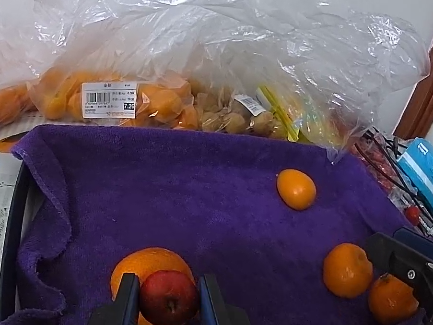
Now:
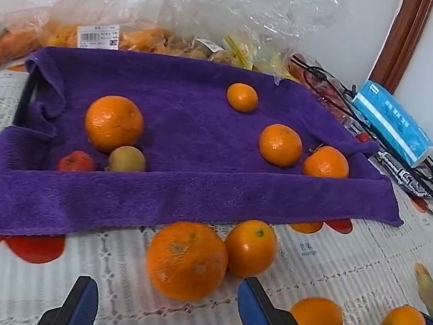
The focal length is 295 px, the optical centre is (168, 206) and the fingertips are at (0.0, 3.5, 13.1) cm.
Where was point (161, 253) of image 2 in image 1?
out of view
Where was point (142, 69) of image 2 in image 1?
[171, 154]
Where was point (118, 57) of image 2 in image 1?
[139, 139]
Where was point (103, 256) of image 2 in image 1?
out of view
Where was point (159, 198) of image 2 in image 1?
out of view
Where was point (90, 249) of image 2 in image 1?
out of view
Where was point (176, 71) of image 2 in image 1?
[214, 153]
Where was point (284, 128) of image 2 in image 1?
[354, 250]
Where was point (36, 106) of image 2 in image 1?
[30, 261]
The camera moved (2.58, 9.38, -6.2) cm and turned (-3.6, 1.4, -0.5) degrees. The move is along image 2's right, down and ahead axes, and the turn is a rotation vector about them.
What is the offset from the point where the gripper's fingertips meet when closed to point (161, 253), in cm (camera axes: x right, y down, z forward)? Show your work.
In image 1: out of view, so can't triangulate
Depth ≈ 14.1 cm
Right of the camera = (x - centre x) · depth / focal length = (161 - 168) · 14.1 / 295 = -0.3 cm
Down from the camera = (y - centre y) · depth / focal length = (253 - 206) · 14.1 / 295 = 2.2 cm
From the fingertips = (right, down, depth) - fingertips = (-0.3, 2.2, 14.1) - (0.0, 3.5, 13.1) = (-0.3, -1.3, 1.0) cm
Between the fingers? maybe
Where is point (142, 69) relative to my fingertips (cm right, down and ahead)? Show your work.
In image 1: (171, 154)
Lens distortion: too large to triangulate
Depth ≈ 30.2 cm
Right of the camera ≈ -2.9 cm
Down from the camera ≈ -15.2 cm
From the fingertips = (right, down, depth) - fingertips = (-2.9, -15.2, 30.2) - (0.0, 3.5, 13.1) = (-2.9, -18.7, 17.1) cm
Between the fingers? no
